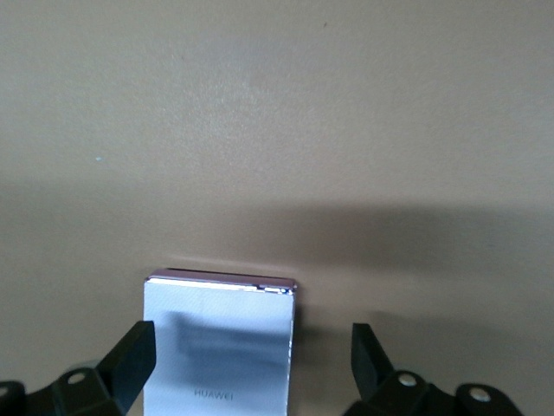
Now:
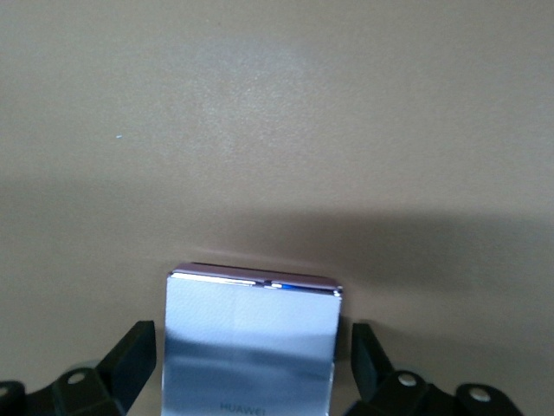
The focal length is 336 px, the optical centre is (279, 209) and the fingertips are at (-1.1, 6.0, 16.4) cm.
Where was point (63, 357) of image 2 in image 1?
[56, 357]
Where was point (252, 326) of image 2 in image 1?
[219, 323]
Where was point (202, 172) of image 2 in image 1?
[186, 175]
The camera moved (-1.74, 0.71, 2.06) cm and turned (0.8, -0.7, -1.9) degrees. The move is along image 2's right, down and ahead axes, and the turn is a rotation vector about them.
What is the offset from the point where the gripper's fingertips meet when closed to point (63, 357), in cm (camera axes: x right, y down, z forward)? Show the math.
In image 1: (56, 357)
Lens distortion: small
Without the rotation = (56, 357) rotated by (-0.8, 0.7, 1.9) degrees = (56, 354)
Shift in x = 56 − 63 = -7 px, too small to triangulate
Estimated depth ≈ 17.0 cm
Right of the camera ≈ -11.1 cm
Down from the camera ≈ 7.6 cm
From the fingertips = (right, down, depth) − fingertips = (-11.1, 7.6, 17.0) − (-1.1, 6.0, 16.4) = (-10.0, 1.6, 0.6) cm
Between the fingers? no
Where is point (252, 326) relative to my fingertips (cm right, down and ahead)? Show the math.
In image 1: (219, 323)
Lens distortion: small
Without the rotation = (219, 323) rotated by (-0.8, 0.7, 1.9) degrees = (219, 326)
Shift in x = 219 − 252 = -33 px
Pixels from centre = 219 − 279 = -60 px
Depth = (focal length × move right − pixels from centre × move ahead) ÷ shift = (336 × (-1.74) − (-60) × 2.06) ÷ (-33) = (-584.64 − (-123.6)) ÷ (-33) = -461.04 ÷ (-33) = 14.0 cm
Right of the camera = (x − centre x) × depth ÷ focal length = (252 − 279) × 14.0 ÷ 336 = -1.1 cm
Down from the camera = (y − centre y) × depth ÷ focal length = (326 − 209) × 14.0 ÷ 336 = 4.9 cm
From the fingertips = (right, down, depth) − fingertips = (-1.1, 4.9, 14.0) − (-1.1, 6.0, 16.4) = (0.0, -1.1, -2.4) cm
Between the fingers? maybe
